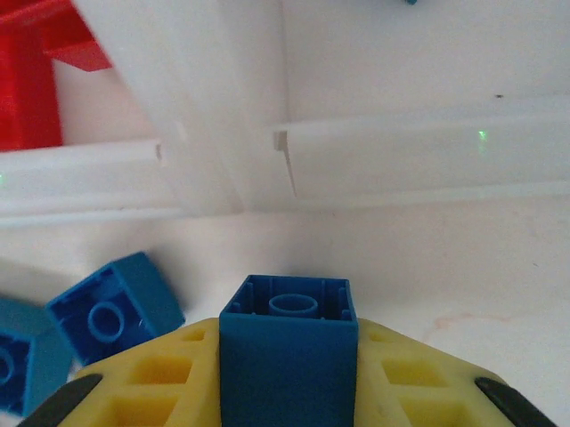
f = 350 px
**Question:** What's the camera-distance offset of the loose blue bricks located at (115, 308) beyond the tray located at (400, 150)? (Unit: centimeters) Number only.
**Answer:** 4.0

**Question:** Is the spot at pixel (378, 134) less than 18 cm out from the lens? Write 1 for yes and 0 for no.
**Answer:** 1

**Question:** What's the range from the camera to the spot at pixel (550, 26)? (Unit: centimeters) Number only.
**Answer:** 10.3

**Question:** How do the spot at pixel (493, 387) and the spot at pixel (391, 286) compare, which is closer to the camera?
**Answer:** spot at pixel (493, 387)

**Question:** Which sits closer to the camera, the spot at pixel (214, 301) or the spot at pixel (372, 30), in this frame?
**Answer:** spot at pixel (372, 30)

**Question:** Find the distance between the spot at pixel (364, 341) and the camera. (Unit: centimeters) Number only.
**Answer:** 7.9

